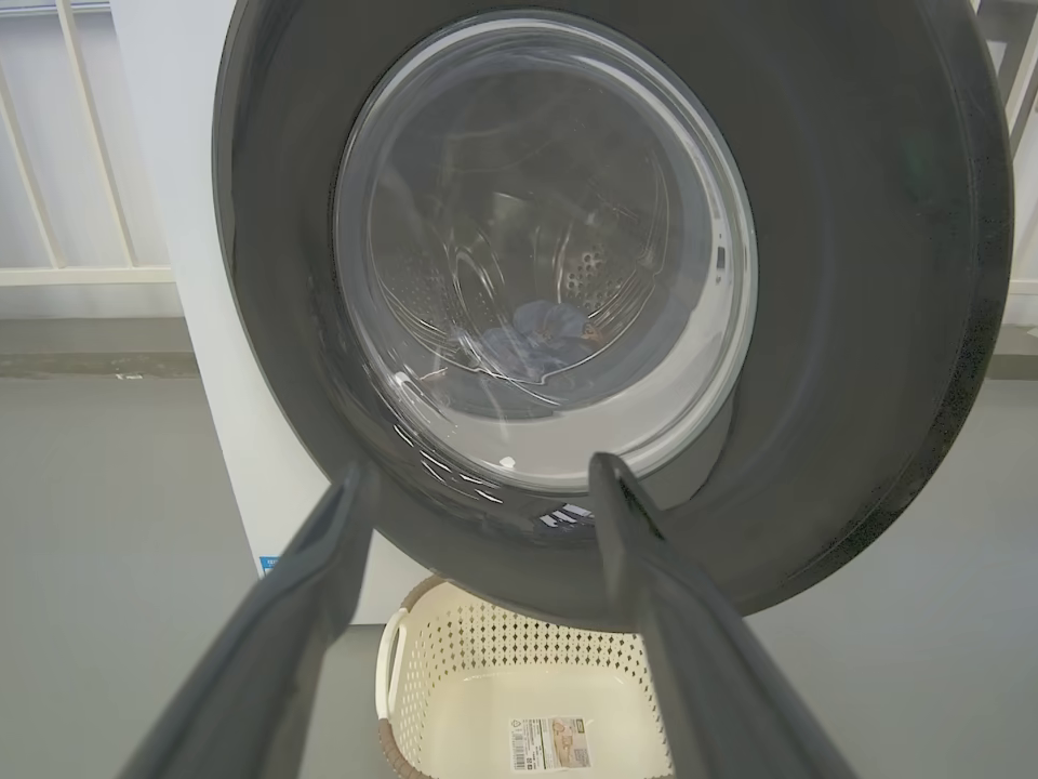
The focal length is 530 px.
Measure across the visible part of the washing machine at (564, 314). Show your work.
Real size ≈ 52.5 cm
Endpoints: (188, 314), (999, 314)
Size in the image = 999 − 188 = 811 px
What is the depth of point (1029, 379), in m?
1.29
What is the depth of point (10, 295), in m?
1.21
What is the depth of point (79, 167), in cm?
105.1
